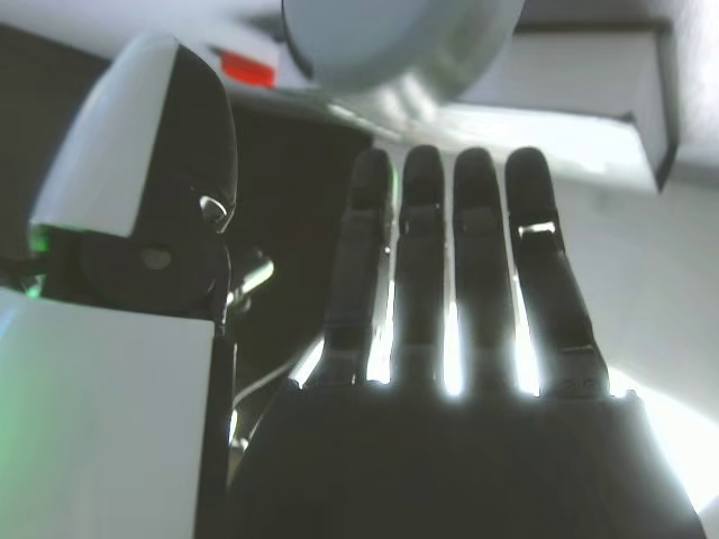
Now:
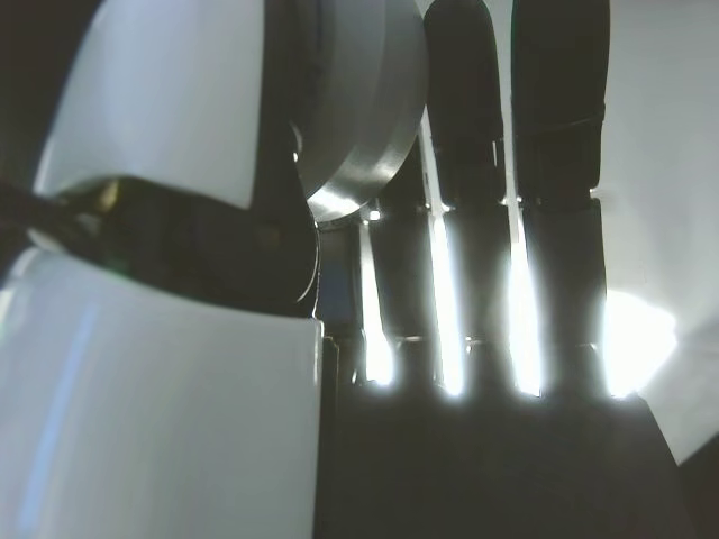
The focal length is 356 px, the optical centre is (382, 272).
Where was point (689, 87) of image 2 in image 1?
out of view
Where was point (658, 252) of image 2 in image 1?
out of view
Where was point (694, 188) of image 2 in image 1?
out of view
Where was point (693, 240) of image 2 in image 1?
out of view
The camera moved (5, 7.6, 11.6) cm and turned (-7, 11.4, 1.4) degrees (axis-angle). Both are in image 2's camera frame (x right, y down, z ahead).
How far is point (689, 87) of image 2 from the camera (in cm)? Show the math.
In image 1: out of view, so can't triangulate
Depth ≈ 23.5 cm
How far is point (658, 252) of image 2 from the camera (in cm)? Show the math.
In image 1: out of view, so can't triangulate
Depth ≈ 26.0 cm
